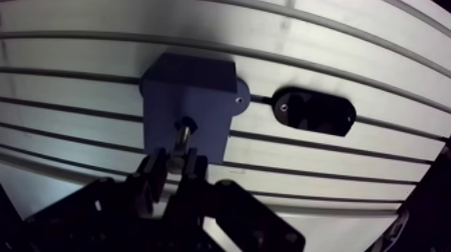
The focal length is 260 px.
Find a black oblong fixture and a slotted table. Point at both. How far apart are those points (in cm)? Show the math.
Black oblong fixture: pixel (316, 112), depth ≈ 26.8 cm
Slotted table: pixel (80, 87), depth ≈ 27.1 cm
Gap in the image plane ≈ 27.4 cm
Depth gap = 27.1 − 26.8 = 0.3 cm
Distance = √(gap in the image plane² + depth gap²) = √(27.4² + 0.3²) = 27.4 cm
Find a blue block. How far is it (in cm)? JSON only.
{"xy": [201, 100], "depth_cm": 20.2}
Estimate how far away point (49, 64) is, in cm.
25.1
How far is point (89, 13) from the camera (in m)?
0.220
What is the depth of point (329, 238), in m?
0.430
